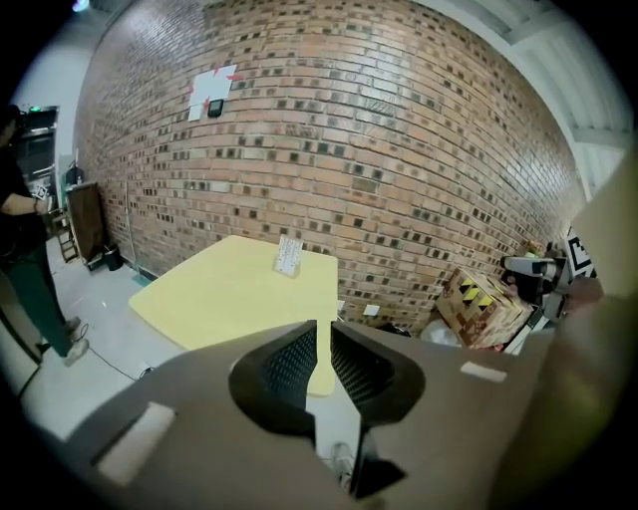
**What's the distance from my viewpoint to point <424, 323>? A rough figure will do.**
0.96 metres

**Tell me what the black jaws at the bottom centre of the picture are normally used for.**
Gripping and picking up objects

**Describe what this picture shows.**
A wide-angle view over black gripper jaws shows a yellow tabletop with a small pale item on it, a brick wall behind, a person standing at the left and a wooden box among clutter at the right.

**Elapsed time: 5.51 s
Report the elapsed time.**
5.51 s

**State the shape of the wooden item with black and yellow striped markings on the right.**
It is box-shaped, with flat rectangular sides.

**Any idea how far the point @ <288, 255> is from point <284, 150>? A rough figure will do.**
0.47 metres

